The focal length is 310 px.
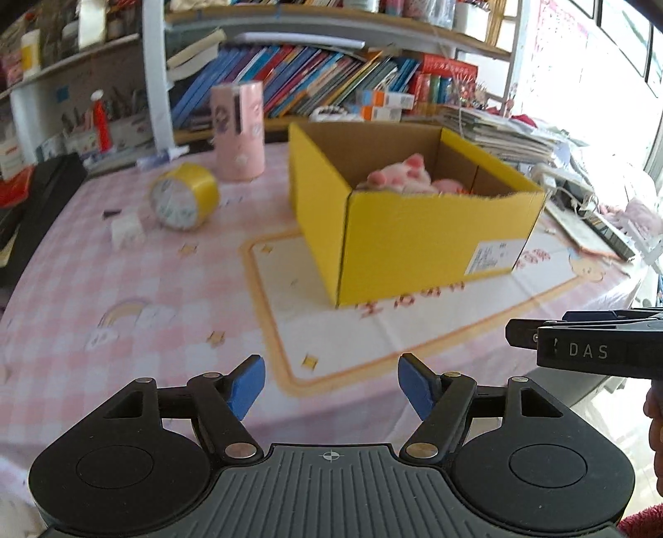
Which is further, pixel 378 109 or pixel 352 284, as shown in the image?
pixel 378 109

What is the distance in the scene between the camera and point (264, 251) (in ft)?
1.14

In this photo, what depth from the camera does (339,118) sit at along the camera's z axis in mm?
616

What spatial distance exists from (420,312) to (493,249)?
112 millimetres

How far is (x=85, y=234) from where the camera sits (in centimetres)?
36.0

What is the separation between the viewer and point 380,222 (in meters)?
0.23

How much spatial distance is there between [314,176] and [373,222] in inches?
3.68

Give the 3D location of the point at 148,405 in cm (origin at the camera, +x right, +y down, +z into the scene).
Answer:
(-5.2, 3.4, 7.2)

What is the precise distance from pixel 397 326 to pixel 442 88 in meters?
0.87

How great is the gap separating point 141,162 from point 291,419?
57.5cm

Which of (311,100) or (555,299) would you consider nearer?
(555,299)

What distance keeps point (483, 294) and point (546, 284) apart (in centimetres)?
11.9

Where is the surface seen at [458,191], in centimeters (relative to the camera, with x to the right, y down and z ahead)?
(16.9, -12.7, 38.0)

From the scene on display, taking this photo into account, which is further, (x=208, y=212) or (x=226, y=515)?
(x=208, y=212)

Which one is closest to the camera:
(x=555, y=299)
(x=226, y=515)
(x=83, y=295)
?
(x=226, y=515)

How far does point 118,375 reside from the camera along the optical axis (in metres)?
0.21

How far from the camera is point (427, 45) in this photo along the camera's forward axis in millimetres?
762

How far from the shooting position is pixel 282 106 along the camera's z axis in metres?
0.67

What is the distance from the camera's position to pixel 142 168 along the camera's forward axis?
1.667ft

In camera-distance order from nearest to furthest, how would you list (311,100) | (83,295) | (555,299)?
(83,295) → (555,299) → (311,100)

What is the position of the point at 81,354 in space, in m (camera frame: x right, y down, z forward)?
(-0.244, 0.066, 0.222)

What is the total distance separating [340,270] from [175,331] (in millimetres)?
160

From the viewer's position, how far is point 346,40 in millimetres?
575
